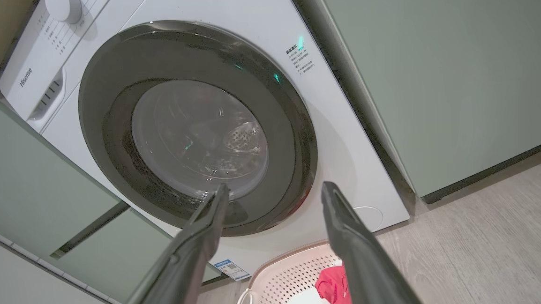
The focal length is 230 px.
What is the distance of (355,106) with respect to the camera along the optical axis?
0.487 m

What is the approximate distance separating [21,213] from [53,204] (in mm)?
148

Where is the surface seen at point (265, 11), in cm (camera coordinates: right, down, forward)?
(-0.8, -22.0, 35.6)

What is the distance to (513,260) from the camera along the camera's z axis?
41.8 centimetres

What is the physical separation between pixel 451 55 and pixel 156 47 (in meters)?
0.494

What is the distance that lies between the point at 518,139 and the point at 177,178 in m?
0.777

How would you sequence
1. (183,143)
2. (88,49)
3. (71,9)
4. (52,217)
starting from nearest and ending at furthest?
(71,9)
(88,49)
(183,143)
(52,217)

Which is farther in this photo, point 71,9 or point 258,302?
point 258,302

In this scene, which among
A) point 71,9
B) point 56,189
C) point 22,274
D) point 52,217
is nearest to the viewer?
point 71,9

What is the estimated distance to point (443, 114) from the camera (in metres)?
0.438

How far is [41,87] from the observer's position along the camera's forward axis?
43.9 cm

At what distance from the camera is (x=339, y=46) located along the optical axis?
38.4 cm

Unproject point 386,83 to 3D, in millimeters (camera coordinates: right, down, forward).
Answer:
(210, -124, 411)

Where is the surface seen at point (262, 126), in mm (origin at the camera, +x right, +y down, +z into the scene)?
(-14, -48, 438)

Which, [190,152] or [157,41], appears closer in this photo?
[157,41]

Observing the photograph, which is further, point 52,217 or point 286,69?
point 52,217

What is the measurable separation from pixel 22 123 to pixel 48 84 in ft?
0.465

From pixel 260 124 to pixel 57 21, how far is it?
1.297 feet

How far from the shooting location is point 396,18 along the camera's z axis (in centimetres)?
35.7

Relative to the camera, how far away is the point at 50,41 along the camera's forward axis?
0.394 metres

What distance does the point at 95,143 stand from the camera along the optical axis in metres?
0.477

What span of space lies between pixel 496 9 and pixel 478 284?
0.502m

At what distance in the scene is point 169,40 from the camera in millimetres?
354
